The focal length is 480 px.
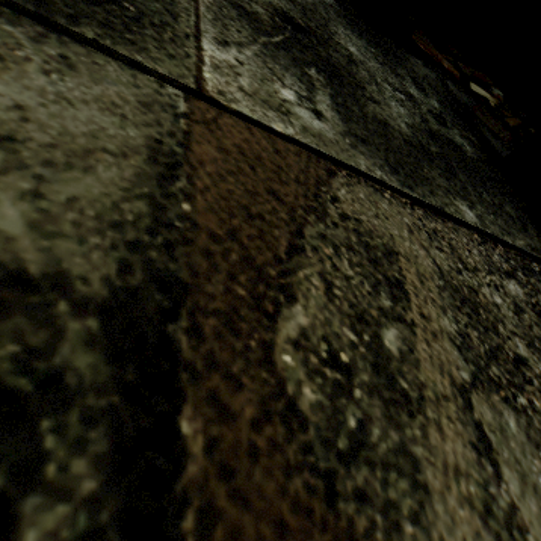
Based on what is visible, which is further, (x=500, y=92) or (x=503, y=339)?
(x=500, y=92)

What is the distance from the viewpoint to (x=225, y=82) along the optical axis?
2.93 metres

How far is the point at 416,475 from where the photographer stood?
1882 millimetres

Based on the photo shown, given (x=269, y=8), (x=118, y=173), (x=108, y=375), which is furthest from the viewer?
(x=269, y=8)

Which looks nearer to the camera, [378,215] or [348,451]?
[348,451]

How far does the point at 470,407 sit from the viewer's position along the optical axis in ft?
7.68

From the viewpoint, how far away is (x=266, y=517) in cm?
146

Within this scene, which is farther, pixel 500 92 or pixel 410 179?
pixel 500 92

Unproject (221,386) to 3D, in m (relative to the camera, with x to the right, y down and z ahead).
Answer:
(-0.15, 0.37, 1.63)

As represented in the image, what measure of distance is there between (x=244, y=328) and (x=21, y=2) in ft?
6.19

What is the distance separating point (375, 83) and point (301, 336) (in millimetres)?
3746

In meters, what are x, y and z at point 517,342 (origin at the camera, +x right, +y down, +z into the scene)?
(1.57, 0.44, 3.05)

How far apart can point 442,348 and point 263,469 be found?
1.34 metres

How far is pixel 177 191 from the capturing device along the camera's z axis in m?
2.07

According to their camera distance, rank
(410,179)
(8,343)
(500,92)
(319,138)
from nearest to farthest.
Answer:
(8,343)
(319,138)
(410,179)
(500,92)

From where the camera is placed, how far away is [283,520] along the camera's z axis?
1.48m

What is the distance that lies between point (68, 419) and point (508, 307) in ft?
9.63

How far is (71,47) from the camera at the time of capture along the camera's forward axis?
2.25 meters

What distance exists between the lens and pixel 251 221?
7.34 ft

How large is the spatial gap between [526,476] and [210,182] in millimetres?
1983

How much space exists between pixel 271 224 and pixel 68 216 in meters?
0.94

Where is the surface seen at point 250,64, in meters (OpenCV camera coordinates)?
(-0.14, -1.47, 3.31)

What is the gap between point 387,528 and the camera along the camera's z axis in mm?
1670
